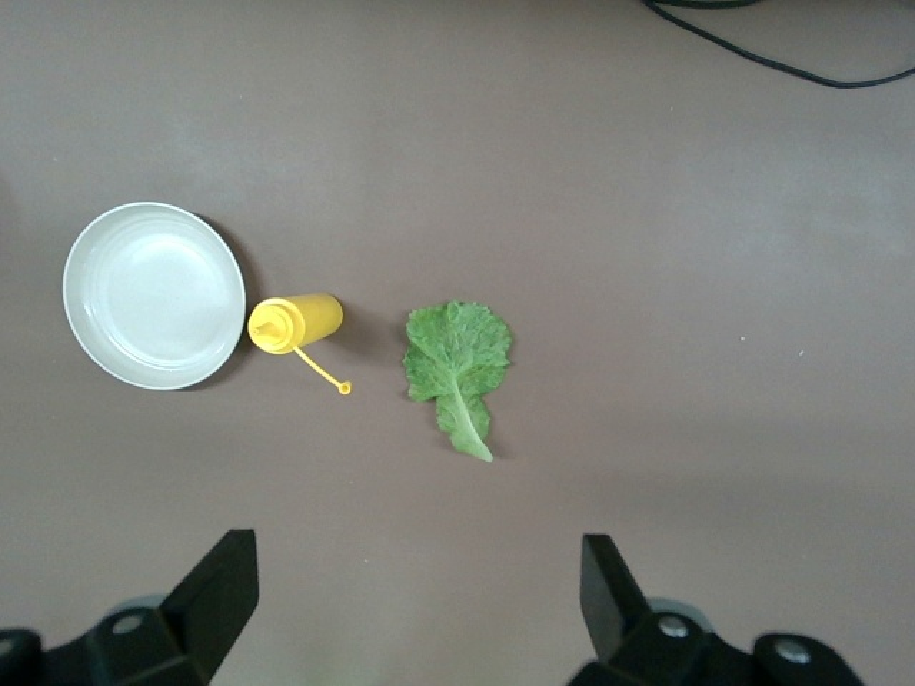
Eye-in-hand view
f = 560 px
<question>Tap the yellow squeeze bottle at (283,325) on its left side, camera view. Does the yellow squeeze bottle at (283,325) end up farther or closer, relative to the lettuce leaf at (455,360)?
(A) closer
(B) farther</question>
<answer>A</answer>
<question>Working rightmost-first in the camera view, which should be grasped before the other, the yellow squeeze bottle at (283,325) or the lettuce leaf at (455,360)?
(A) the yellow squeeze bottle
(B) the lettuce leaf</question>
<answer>B</answer>
